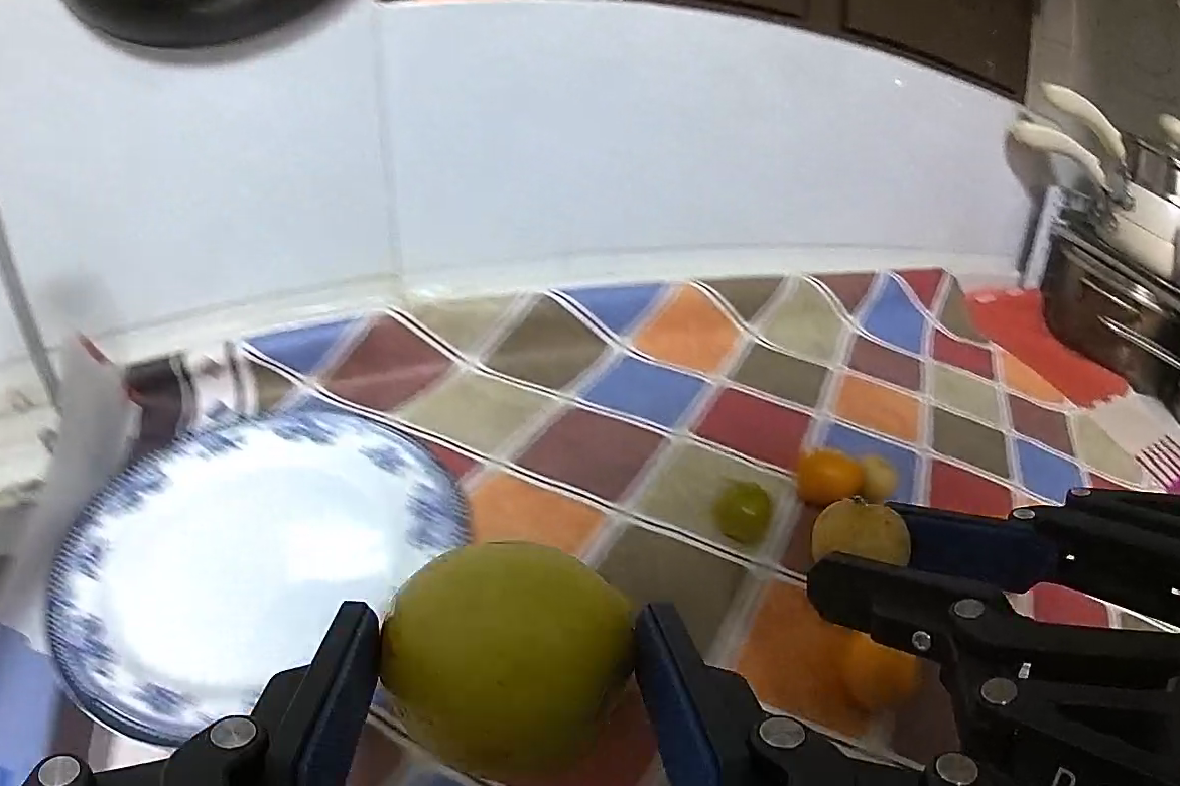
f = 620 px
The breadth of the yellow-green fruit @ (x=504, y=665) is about 4.5 centimeters.
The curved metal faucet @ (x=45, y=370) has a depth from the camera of 27.8 centimeters.
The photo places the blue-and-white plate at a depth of 27.0 centimeters.
